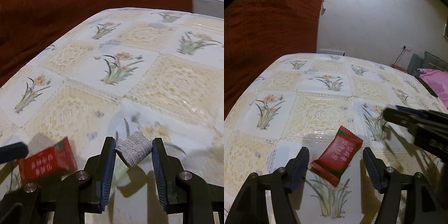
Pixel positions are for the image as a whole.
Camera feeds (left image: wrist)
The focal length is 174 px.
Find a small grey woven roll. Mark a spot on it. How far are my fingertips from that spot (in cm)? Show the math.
Where the fingertips would meet: pixel (134, 145), depth: about 12.9 cm
Small grey woven roll: pixel (134, 152), depth: about 11.6 cm
Forward = object depth - fingertip depth = 11.6 - 12.9 = -1.3 cm
Right of the fingertips: about 0.0 cm
Down from the fingertips: about 0.1 cm
Straight-line distance = sqrt(forward^2 + right^2 + down^2) = sqrt((-1.3)^2 + 0.0^2 + 0.1^2) = 1.3 cm
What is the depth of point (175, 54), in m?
0.246
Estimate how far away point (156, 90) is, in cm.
20.2
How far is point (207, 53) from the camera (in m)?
0.237
